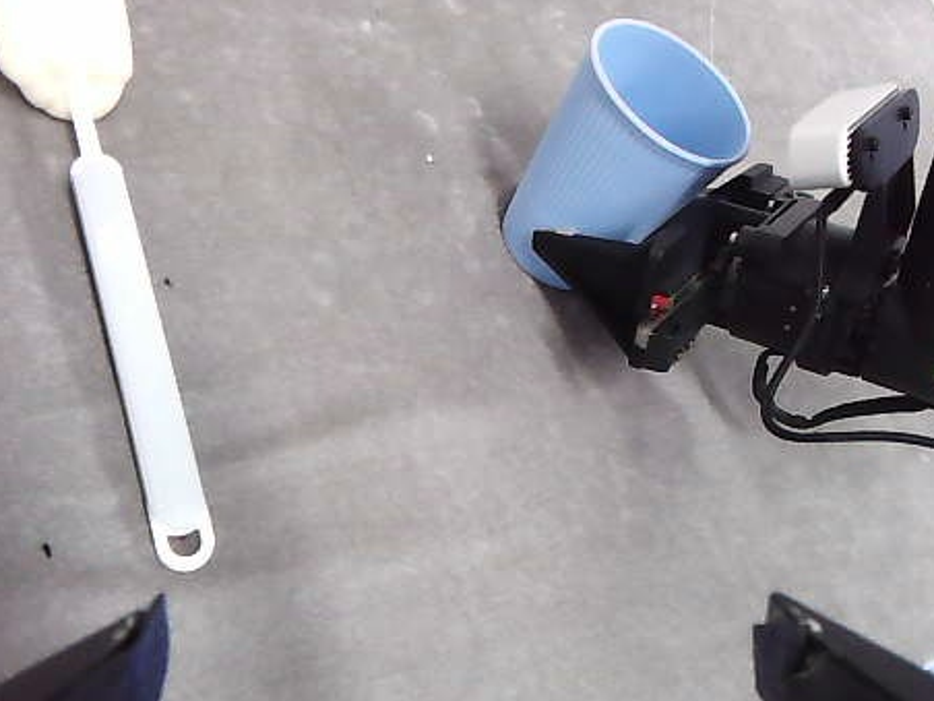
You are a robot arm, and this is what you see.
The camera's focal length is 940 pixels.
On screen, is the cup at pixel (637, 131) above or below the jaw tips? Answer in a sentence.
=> The cup at pixel (637, 131) appears above the jaw tips in the image.
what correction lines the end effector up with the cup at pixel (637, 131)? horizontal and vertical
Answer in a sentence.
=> I'd say 0.065 metres to the right and 0.057 metres up.
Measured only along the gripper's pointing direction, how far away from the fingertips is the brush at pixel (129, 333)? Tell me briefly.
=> Approximately 0.210 metres.
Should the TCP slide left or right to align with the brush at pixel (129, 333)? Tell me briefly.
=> Should be left.
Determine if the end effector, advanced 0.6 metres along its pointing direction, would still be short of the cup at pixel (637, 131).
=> No
